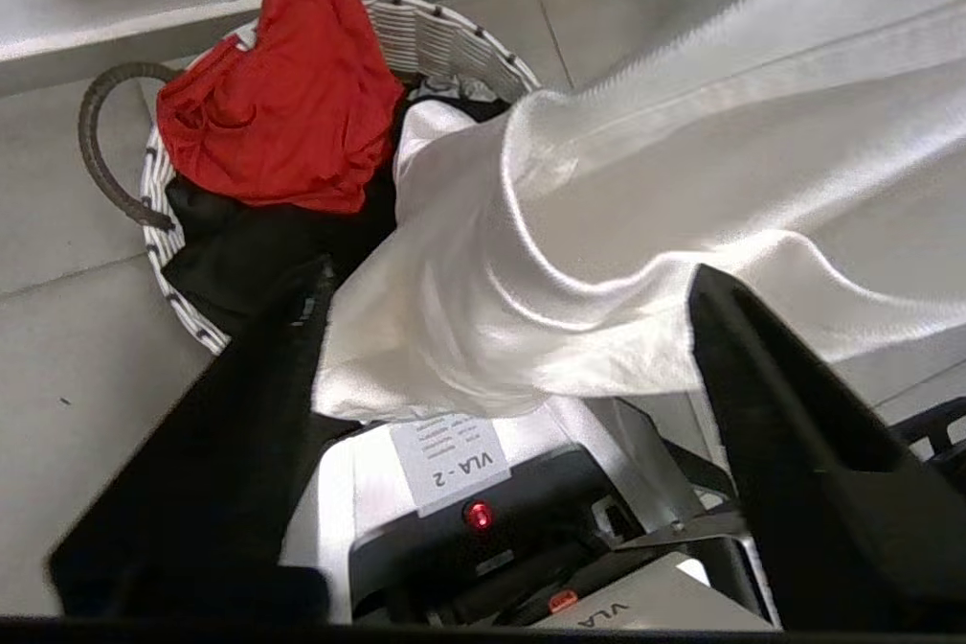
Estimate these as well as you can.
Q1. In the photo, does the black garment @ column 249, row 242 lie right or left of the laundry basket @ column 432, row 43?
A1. left

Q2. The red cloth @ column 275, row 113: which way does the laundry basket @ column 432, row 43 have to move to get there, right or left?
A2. left

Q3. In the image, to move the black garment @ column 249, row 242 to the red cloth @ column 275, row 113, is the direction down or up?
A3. up

